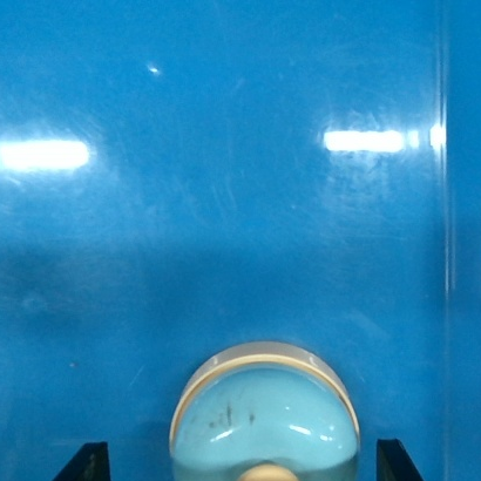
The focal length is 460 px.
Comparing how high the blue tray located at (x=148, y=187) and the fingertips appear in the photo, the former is higher.
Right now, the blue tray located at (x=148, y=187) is 4 in from the gripper tips.
